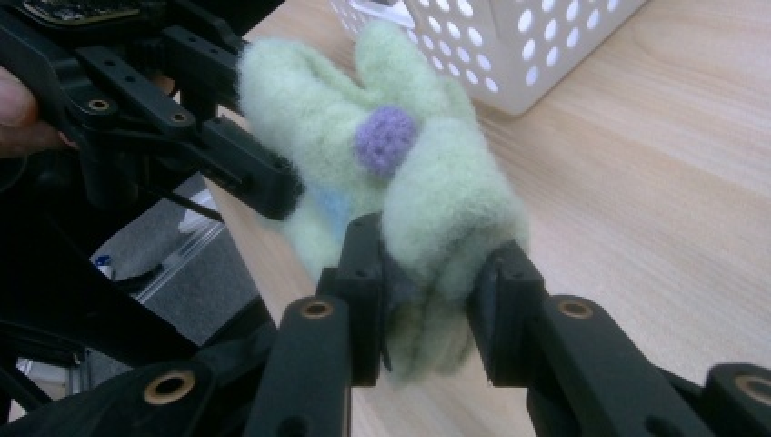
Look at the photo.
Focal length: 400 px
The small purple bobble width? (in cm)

1.2

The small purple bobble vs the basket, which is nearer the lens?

small purple bobble

